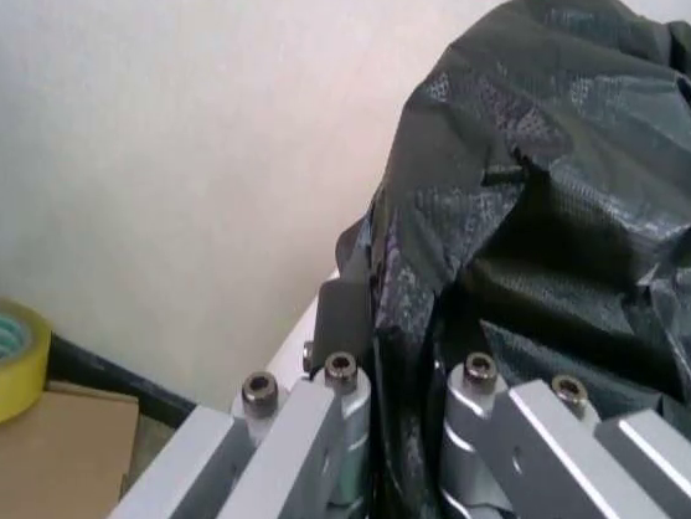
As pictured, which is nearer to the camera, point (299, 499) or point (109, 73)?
point (299, 499)

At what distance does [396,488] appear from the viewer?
9.5 centimetres

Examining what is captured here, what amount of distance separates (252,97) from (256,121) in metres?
0.01

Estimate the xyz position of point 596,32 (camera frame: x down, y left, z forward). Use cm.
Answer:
(-5.5, -8.1, 12.8)

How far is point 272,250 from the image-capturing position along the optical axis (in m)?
0.39

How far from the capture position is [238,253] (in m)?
0.39

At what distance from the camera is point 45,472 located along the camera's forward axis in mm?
402

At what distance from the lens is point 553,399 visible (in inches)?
2.89

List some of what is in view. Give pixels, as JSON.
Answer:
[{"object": "garbage bag", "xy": [552, 196]}]

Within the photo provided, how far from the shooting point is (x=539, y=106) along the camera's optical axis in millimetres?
114

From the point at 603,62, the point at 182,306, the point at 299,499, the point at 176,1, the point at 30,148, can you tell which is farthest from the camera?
the point at 182,306

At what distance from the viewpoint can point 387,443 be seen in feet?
0.32

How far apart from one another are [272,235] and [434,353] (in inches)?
11.75

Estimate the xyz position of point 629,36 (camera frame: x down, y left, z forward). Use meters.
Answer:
(-0.055, -0.093, 0.131)

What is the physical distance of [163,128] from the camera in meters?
0.34

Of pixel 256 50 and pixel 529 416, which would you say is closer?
pixel 529 416

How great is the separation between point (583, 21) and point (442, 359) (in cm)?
9.9

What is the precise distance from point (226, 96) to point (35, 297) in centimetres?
30.2
